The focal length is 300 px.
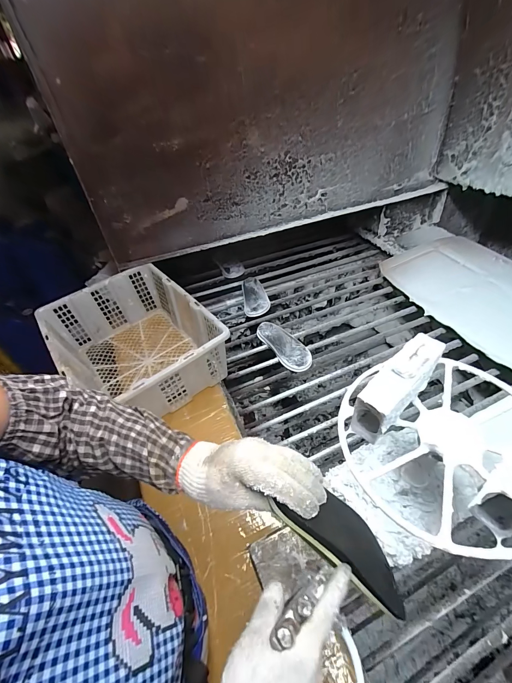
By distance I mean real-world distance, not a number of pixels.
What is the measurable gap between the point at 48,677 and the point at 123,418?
23.9 centimetres

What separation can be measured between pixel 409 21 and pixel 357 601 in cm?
140.0

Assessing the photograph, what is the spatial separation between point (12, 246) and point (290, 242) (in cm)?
155.1

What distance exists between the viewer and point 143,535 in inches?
12.97

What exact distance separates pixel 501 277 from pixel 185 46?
1132mm

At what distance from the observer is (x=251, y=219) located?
1.070m

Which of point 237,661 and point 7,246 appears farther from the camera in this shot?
point 7,246

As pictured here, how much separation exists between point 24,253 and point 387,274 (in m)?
1.887

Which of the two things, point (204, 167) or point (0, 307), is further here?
point (0, 307)

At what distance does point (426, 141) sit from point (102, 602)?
1.506m

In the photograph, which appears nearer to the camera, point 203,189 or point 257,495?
point 257,495

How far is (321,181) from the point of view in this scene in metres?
1.084

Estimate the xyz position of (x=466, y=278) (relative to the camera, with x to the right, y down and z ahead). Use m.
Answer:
(0.748, -0.218, 1.050)

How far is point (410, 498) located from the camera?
1.624 ft

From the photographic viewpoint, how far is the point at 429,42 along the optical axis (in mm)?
939

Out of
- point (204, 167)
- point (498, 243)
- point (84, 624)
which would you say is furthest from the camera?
point (498, 243)

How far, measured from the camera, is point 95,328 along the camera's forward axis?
984 mm

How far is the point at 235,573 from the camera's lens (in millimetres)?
510

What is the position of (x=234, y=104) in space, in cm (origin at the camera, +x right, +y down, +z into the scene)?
(-5.5, -66.5, 89.5)

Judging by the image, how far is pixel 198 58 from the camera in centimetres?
69.6

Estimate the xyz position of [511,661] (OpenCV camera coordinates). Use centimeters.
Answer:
(60.0, 75.1, 64.5)

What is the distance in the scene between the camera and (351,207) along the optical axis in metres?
1.180

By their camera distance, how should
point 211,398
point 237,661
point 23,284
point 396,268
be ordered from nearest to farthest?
1. point 237,661
2. point 211,398
3. point 396,268
4. point 23,284
